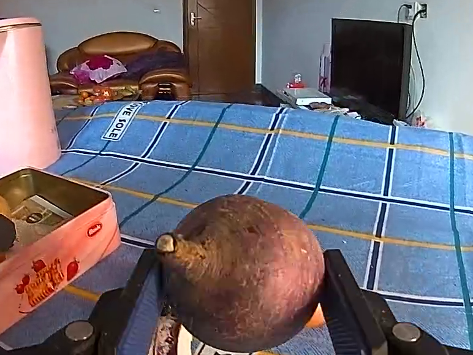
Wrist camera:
<question>Teleop here, how wide is the big purple-brown round root at 242,265 so I can set the jaws?
A: 2.9 cm B: 4.4 cm C: 6.6 cm D: 1.9 cm</question>
<answer>B: 4.4 cm</answer>
<question>Looking at this photo, what's the depth of the big purple-brown round root at 242,265?
A: 9.2 cm B: 4.9 cm C: 2.6 cm</question>
<answer>A: 9.2 cm</answer>
